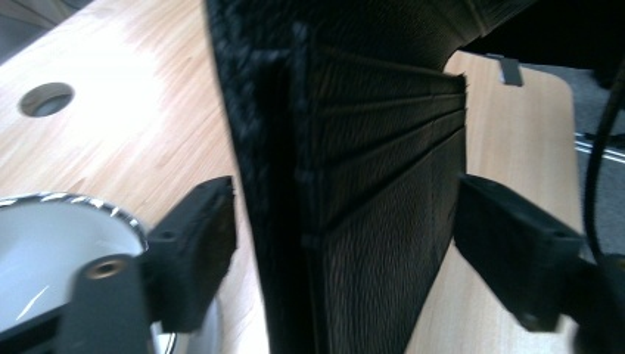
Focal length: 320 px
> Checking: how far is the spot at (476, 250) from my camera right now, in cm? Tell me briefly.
The depth of the spot at (476, 250) is 9 cm.
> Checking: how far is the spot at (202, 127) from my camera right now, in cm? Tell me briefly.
The depth of the spot at (202, 127) is 31 cm.
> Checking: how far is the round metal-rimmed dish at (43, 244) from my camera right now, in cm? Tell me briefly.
The depth of the round metal-rimmed dish at (43, 244) is 17 cm.
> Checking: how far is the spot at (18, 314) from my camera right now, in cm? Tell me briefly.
The depth of the spot at (18, 314) is 18 cm.
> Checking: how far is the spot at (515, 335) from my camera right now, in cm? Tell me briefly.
The depth of the spot at (515, 335) is 22 cm.
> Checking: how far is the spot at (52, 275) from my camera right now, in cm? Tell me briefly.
The depth of the spot at (52, 275) is 18 cm.
